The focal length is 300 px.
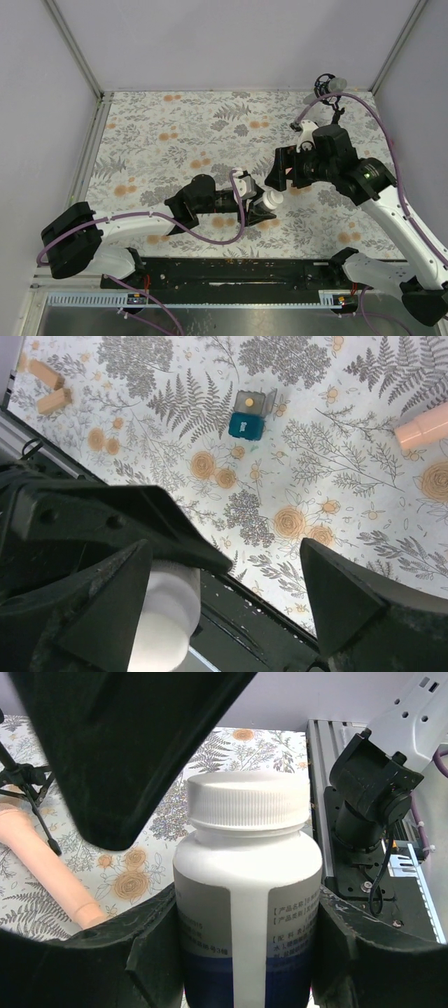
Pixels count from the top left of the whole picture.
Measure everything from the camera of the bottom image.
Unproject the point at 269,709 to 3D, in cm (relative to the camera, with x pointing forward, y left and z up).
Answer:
(60.9, -9.4, 26.5)

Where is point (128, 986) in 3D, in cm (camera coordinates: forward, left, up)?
(7.2, 2.2, -3.4)

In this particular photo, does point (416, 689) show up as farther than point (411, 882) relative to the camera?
No

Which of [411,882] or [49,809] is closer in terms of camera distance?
[411,882]

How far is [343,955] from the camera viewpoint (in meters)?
0.076

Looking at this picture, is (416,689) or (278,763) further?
(278,763)

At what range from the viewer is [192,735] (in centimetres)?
7.4

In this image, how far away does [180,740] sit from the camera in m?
0.075

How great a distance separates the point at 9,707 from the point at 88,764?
0.786 m

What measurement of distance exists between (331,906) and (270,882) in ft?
0.102

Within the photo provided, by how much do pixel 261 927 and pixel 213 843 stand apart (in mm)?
27

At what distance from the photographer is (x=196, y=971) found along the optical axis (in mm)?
97

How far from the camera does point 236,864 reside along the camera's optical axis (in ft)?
0.265

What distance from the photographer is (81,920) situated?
0.337m

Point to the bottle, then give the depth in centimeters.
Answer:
(248, 882), 8.0 centimeters

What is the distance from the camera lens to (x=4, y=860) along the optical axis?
42.3 cm

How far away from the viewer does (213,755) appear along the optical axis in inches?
21.79

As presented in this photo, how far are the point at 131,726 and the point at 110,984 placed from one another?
5.7 cm
